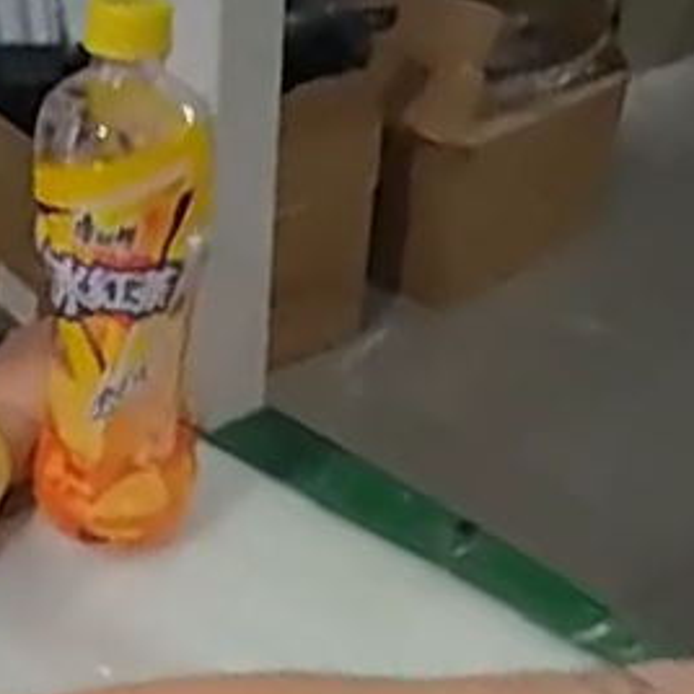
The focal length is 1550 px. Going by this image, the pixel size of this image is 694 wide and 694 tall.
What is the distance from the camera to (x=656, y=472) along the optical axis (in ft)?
5.817

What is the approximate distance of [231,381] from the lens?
28.69 inches

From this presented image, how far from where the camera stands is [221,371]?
72.3 cm

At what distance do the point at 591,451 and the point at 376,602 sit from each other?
1.235m

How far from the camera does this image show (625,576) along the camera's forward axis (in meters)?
1.718

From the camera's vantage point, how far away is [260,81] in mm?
665

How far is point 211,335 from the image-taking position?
710mm

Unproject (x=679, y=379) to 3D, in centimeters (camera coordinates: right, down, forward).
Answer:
(38.6, 3.9, 185.5)

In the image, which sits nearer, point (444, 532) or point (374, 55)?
point (444, 532)

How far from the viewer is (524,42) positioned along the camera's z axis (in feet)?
9.219

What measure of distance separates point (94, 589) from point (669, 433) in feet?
4.205

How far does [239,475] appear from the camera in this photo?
64.0 centimetres

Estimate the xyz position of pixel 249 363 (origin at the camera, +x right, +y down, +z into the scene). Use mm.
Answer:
(-46, 8, 733)

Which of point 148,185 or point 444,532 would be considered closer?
point 148,185

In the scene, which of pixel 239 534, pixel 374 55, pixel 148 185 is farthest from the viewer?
pixel 374 55

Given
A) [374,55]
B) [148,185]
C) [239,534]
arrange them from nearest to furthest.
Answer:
[148,185]
[239,534]
[374,55]

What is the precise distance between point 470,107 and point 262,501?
6.279 feet

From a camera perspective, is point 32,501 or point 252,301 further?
point 252,301

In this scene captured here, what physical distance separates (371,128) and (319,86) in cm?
12.5

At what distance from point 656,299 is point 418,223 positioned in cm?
48.4

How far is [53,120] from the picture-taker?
57.7 centimetres

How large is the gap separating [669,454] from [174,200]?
4.284 ft

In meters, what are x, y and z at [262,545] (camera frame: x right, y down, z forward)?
(-0.034, 0.080, 0.621)
